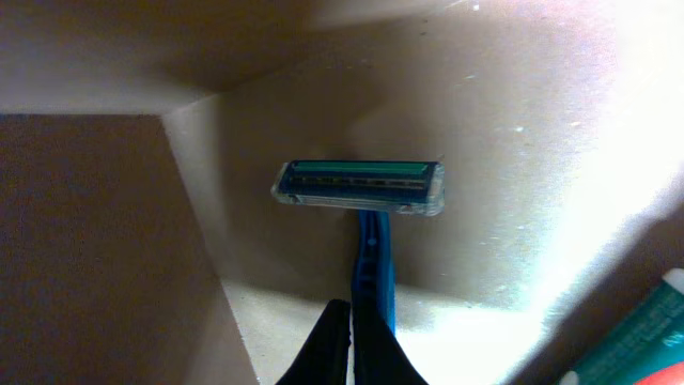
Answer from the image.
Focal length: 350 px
(1) Estimate how far from the lens the point at column 305, row 226 is. Round it.
Solution: approx. 0.10 m
(2) What distance separates the point at column 662, row 229 from the camera? Round it.
Solution: approx. 0.08 m
(3) The point at column 512, row 229: less than 0.16 m from camera?
Solution: yes
(4) What's the camera's distance to the point at column 206, row 290? Round it.
Solution: approx. 0.11 m
(5) Depth to the point at column 628, row 330, please. Round it.
Solution: approx. 0.08 m
(6) How far off is the point at column 292, row 355 from whoever took this picture? Round it.
Solution: approx. 0.12 m
